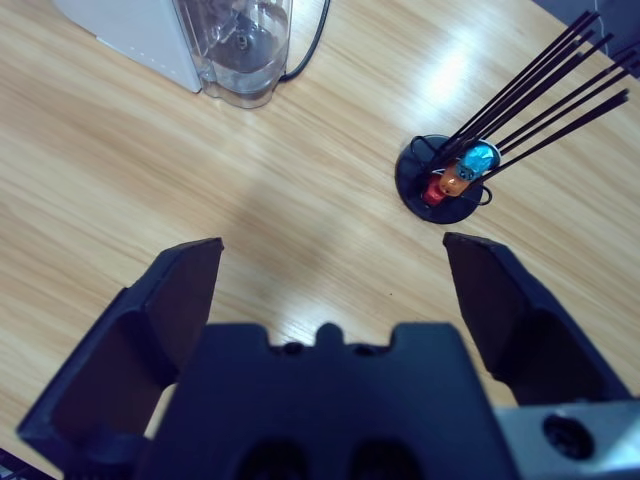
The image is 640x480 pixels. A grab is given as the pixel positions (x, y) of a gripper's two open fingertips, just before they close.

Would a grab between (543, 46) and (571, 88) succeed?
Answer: Yes

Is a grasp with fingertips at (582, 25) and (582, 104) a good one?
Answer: Yes

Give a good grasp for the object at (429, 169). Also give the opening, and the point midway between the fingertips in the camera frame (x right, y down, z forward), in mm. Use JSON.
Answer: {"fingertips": [[538, 48], [569, 91]], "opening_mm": 35, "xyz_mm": [150, -123, 192]}

